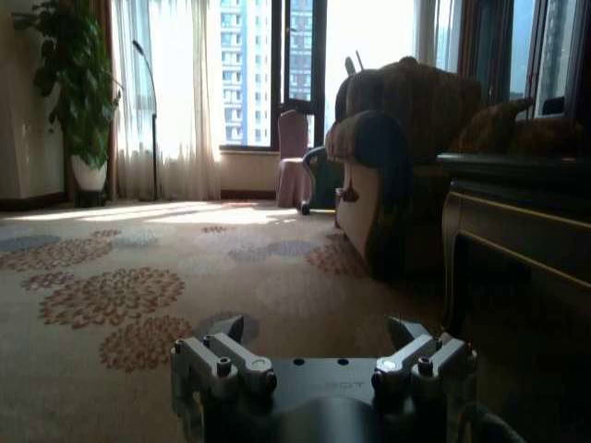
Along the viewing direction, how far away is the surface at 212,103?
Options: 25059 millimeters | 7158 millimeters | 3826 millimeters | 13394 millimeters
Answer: 3826 millimeters
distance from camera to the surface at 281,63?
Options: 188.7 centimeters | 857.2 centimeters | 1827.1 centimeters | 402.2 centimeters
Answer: 402.2 centimeters
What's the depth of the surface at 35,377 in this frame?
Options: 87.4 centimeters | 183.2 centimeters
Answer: 87.4 centimeters
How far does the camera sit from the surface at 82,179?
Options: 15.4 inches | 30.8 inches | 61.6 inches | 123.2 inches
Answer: 123.2 inches
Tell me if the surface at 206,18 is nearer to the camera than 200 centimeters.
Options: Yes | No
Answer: No
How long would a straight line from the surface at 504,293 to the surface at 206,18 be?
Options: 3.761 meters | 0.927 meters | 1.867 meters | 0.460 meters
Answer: 3.761 meters
